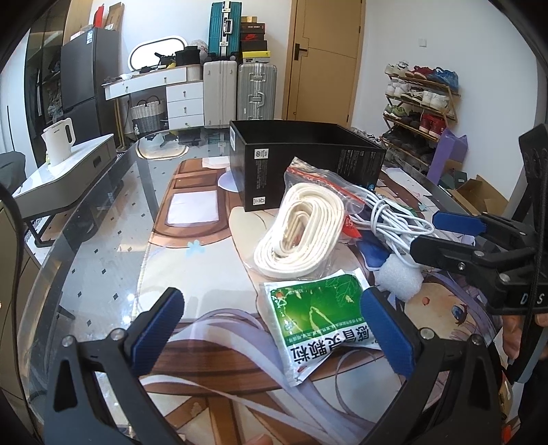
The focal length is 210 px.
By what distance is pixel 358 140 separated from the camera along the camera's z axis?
0.872ft

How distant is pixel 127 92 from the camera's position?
4.182 feet

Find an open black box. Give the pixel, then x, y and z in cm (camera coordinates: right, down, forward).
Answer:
(308, 151), at (3.5, -7.5, 19.6)

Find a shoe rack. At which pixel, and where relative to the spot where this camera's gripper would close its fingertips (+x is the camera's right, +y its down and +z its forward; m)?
[421, 99], offset (1.107, -0.989, 0.924)

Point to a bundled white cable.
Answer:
(390, 219)

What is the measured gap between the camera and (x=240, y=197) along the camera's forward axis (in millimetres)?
236

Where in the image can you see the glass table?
(86,260)

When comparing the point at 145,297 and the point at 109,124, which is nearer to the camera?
the point at 145,297

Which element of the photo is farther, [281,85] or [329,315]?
[281,85]

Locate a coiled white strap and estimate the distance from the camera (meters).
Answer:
(301, 236), 0.158 meters

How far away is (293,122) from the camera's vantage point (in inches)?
11.09

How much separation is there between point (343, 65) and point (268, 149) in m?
2.681

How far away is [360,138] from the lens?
26.0cm

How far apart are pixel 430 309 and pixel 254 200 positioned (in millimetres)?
203

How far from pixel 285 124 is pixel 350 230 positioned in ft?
0.616

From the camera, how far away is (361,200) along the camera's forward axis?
17.5cm

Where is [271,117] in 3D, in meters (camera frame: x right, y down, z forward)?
(-0.013, -1.037, 1.785)

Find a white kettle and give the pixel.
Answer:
[60, 140]

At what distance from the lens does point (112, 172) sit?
0.309 m

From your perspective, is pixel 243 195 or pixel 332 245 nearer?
pixel 332 245

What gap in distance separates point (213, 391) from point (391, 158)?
58.3 centimetres

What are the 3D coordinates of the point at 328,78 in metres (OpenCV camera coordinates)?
(0.661, -1.776, 1.992)

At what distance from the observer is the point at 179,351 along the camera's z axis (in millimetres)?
106
